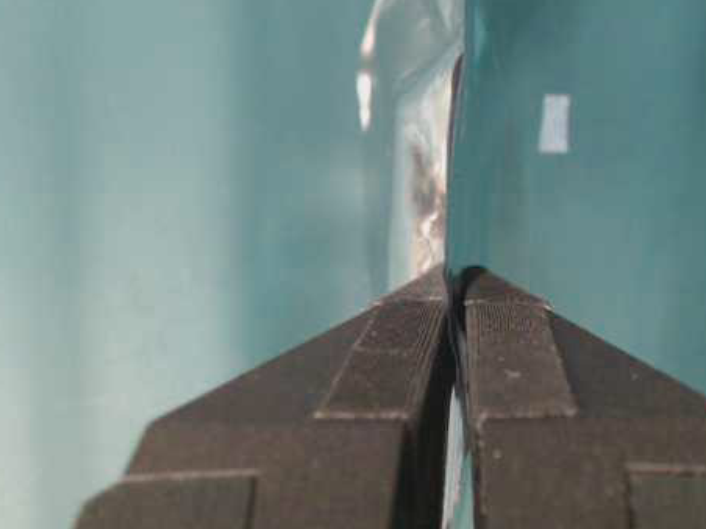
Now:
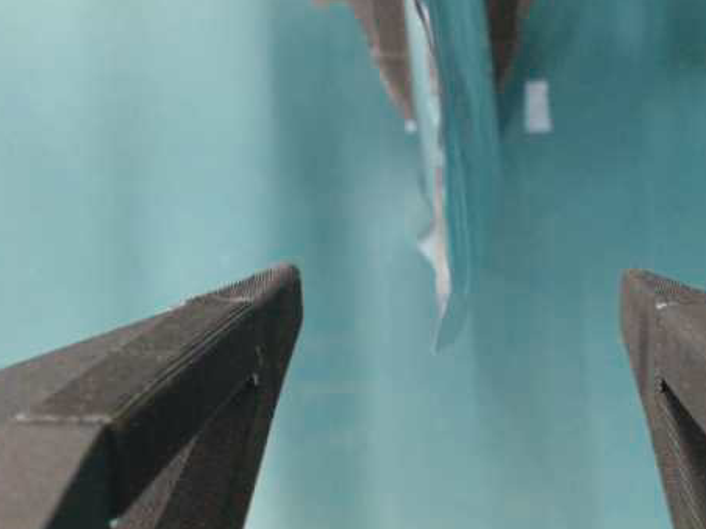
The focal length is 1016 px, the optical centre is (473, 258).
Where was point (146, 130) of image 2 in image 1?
[87, 126]
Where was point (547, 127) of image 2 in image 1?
[563, 146]
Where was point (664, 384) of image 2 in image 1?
on the gripper
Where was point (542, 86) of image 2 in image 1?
[564, 101]
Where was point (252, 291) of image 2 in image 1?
on the gripper
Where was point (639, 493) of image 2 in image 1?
hidden
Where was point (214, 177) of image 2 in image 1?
[170, 185]
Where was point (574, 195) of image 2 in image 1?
[583, 226]
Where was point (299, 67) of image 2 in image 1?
[275, 63]
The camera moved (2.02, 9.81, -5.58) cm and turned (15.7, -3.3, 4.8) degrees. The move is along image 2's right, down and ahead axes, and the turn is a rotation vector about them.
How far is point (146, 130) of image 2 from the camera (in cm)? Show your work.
Same point in image 1: (87, 126)
Lens distortion: small
With the camera's turn undone = (87, 126) rotated by (-15.7, 3.3, -4.8) degrees = (153, 436)
Parallax in y = 436 − 130 = 306 px
Pixels from centre = 436 − 258 = 178 px
Depth = (focal length × move down − pixels from centre × move ahead) ÷ parallax = (1016 × 9.81 − 178 × (-5.58)) ÷ 306 = (9966.96 − (-993.24)) ÷ 306 = 10960.2 ÷ 306 = 35.8 cm
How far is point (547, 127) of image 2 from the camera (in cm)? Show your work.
Same point in image 1: (563, 146)
Lens distortion: small
With the camera's turn undone = (563, 146) rotated by (-15.7, 3.3, -4.8) degrees = (625, 416)
Parallax in y = 416 − 127 = 289 px
Pixels from centre = 416 − 258 = 158 px
Depth = (focal length × move down − pixels from centre × move ahead) ÷ parallax = (1016 × 9.81 − 158 × (-5.58)) ÷ 289 = (9966.96 − (-881.64)) ÷ 289 = 10848.6 ÷ 289 = 37.5 cm
